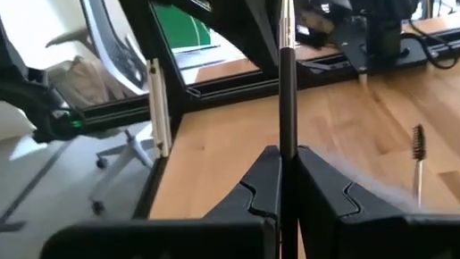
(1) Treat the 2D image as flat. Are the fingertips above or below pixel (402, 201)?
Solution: above
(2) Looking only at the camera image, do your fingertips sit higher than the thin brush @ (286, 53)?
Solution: no
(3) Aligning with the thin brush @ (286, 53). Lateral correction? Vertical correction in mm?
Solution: 3 millimeters left, 38 millimeters up
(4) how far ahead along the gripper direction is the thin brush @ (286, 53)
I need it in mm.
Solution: 6 millimeters
